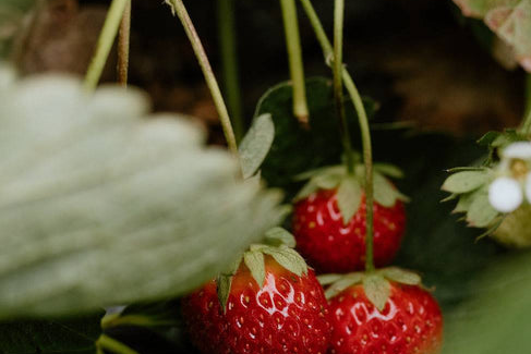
From where the picture was taken, the spot at (x=7, y=32) is about 35.3 cm away.
The ripe red strawberry seen at (x=263, y=320) and the small green leaflet seen at (x=256, y=144) are 3.5 cm apart.
The scene depth at the spot at (x=520, y=11) is 23.4 cm.
